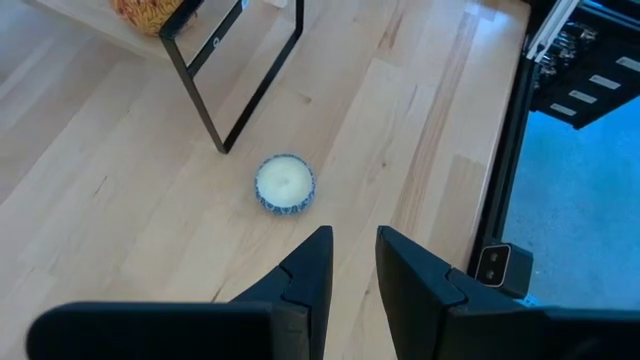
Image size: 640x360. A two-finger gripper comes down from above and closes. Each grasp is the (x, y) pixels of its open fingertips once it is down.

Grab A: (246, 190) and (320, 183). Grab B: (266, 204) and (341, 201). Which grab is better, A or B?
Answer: A

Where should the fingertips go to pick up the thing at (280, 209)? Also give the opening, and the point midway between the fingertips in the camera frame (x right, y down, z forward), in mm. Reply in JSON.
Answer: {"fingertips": [[246, 191], [322, 188]], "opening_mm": 81, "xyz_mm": [-41, 7, 352]}

